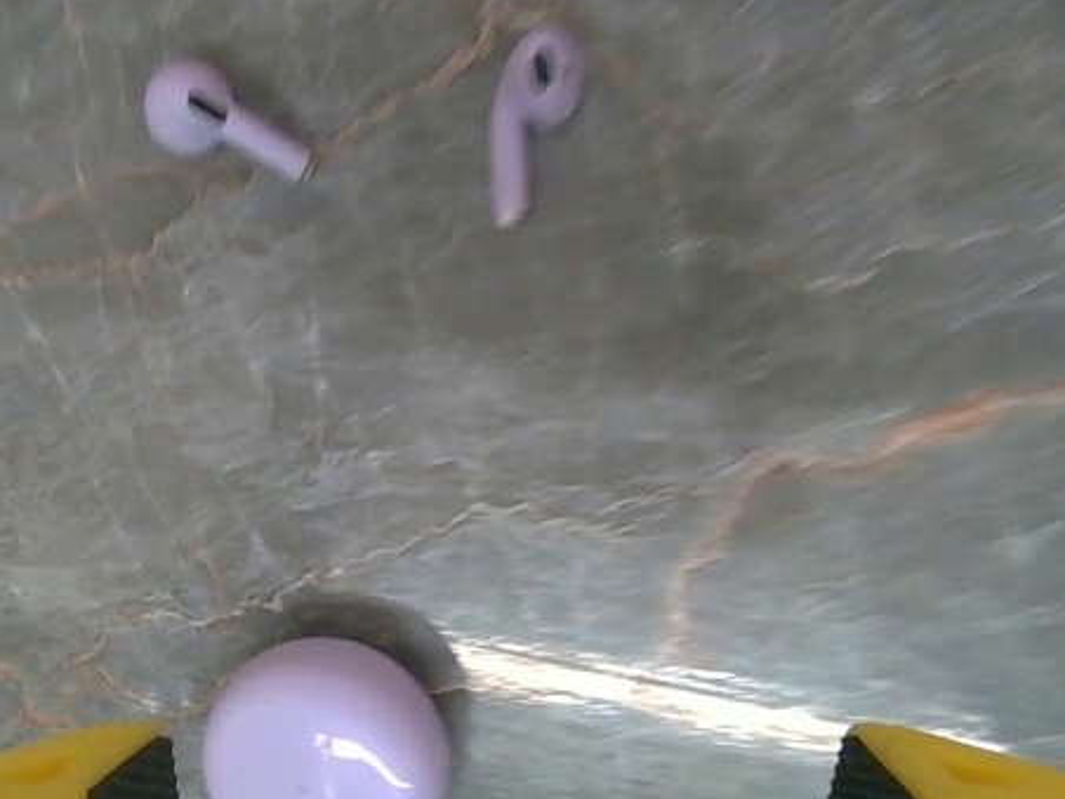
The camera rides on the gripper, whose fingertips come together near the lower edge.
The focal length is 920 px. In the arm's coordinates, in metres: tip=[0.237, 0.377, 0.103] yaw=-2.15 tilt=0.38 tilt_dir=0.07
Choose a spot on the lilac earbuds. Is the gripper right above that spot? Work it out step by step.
Lilac earbuds: at (533, 116)
Spot straight below the gripper: (607, 538)
Offset right in the image ≈ -0.013 m
Offset up in the image ≈ 0.076 m
Image right, in the arm's axes = (cos(yaw), sin(yaw)) = (cos(-2.15), sin(-2.15)) = (-0.547, -0.837)
Image up, in the arm's axes = (-sin(yaw), cos(yaw)) = (0.837, -0.547)
Move = offset right * image right + offset up * image up = -0.013 * (-0.547, -0.837) + 0.076 * (0.837, -0.547) = (0.071, -0.031) m
Goal = tip + move = (0.237, 0.377) + (0.071, -0.031) = (0.308, 0.346) m
Distance to move = sqrt(0.071^2 + (-0.031)^2) = 0.077 m
Lined up (within 0.02 m)? 0.077 >= 0.02, so no
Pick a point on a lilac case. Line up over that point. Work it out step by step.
Lilac case: at (326, 762)
Spot straight below the gripper: (607, 538)
Offset right in the image ≈ -0.050 m
Offset up in the image ≈ -0.042 m
Image right, in the arm's axes = (cos(yaw), sin(yaw)) = (cos(-2.15), sin(-2.15)) = (-0.547, -0.837)
Image up, in the arm's axes = (-sin(yaw), cos(yaw)) = (0.837, -0.547)
Move = offset right * image right + offset up * image up = -0.050 * (-0.547, -0.837) + (-0.042) * (0.837, -0.547) = (-0.008, 0.065) m
Goal = tip + move = (0.237, 0.377) + (-0.008, 0.065) = (0.229, 0.442) m
Distance to move = sqrt((-0.008)^2 + 0.065^2) = 0.065 m
Lined up before the move (within 0.02 m)? 0.065 >= 0.02, so no
